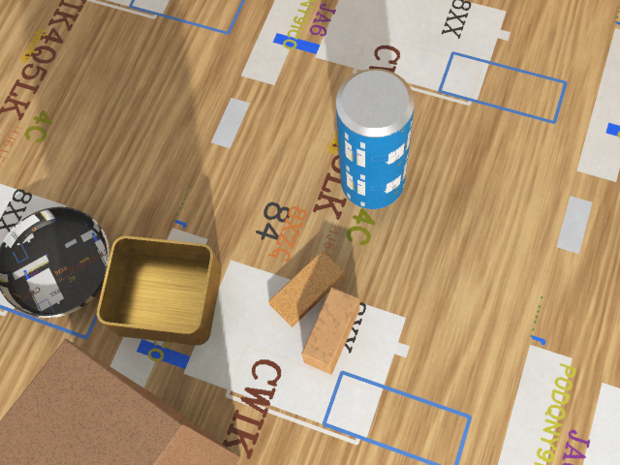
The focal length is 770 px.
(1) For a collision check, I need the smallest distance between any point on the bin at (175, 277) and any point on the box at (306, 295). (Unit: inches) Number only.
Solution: 1.7
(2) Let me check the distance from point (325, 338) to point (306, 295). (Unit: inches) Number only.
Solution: 1.9
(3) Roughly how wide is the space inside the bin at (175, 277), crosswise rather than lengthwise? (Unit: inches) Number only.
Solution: 2.6
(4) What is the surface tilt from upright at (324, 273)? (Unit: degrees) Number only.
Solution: 90
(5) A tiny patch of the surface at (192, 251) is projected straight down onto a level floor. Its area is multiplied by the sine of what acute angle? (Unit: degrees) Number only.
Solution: 0
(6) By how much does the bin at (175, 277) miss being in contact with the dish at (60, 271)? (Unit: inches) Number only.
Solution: 0.3
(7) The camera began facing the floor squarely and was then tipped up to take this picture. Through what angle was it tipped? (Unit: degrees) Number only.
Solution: 21
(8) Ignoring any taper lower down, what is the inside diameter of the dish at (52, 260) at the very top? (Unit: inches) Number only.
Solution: 3.5
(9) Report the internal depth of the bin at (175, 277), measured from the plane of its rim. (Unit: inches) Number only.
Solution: 1.4
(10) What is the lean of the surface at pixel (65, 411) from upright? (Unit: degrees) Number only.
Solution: 90
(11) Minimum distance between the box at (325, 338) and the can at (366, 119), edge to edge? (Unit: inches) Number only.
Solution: 3.1
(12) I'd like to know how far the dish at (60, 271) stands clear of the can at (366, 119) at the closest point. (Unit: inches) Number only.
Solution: 7.7
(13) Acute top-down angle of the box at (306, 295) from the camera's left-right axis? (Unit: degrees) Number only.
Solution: 44
